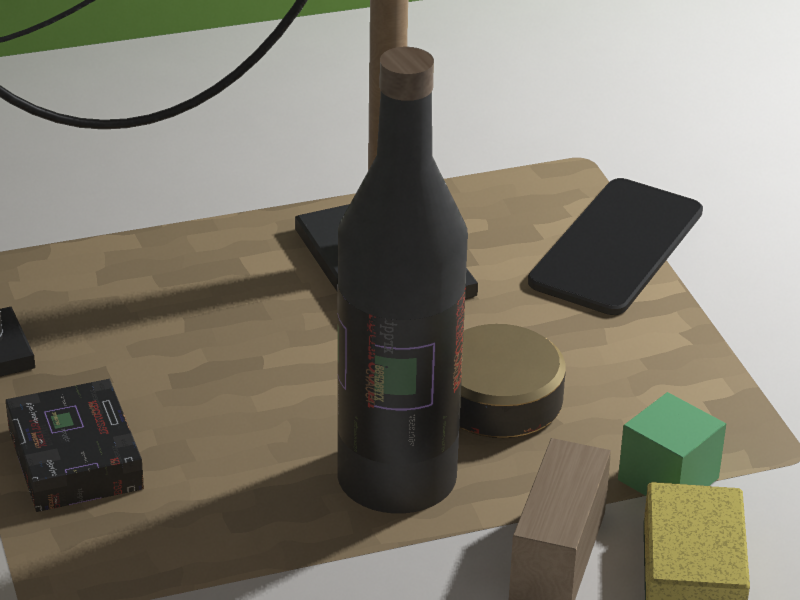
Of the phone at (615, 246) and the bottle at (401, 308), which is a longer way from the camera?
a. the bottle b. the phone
b.

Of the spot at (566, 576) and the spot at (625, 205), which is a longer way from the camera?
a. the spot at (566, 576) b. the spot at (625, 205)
b.

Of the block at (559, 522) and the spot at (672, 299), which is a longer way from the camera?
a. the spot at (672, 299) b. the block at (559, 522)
a.

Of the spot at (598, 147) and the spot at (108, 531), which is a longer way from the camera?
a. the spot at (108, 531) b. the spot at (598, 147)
b.

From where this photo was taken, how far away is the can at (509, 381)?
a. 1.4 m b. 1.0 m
a.

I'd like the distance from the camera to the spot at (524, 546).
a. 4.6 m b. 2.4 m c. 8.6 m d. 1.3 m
d.

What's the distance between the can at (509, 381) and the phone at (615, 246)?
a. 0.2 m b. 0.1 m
a.

